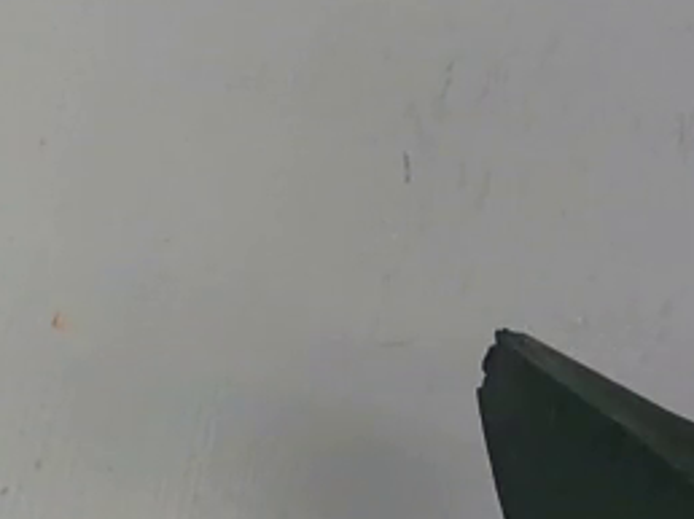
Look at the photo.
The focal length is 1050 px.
Relative to the camera, the table located at <394, 506> sits at a depth of 385 mm.
The distance between the camera and pixel <216, 485> comes out to 390 mm.
As the crow flies, the table located at <394, 506> to pixel <412, 259> is 91 mm.
Pixel <601, 135> lies at a distance from pixel <254, 189> of about 132 mm.
The camera's distance to pixel <254, 189> is greater than its distance to pixel <614, 450> by 304 mm.
The camera sees pixel <598, 412> at a depth of 115 mm.
Along the camera's viewing axis, pixel <412, 259> is 403 mm out.
